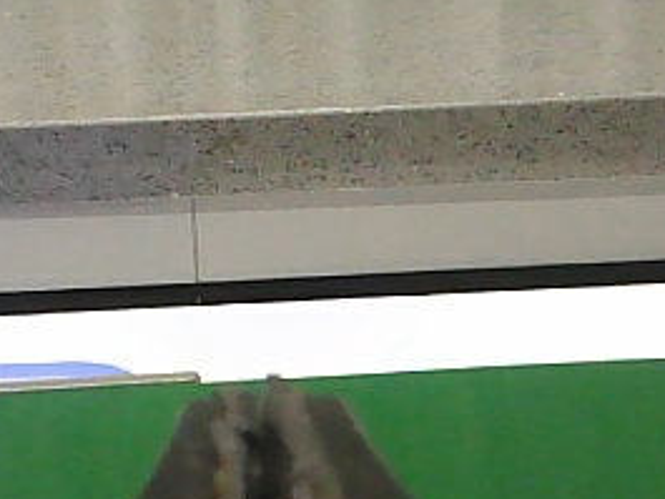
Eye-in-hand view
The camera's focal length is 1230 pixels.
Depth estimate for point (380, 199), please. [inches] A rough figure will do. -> 23 in.
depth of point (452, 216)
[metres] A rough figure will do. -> 0.58 m.
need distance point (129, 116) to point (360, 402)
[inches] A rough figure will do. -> 9 in.
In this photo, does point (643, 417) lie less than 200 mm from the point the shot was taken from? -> No.
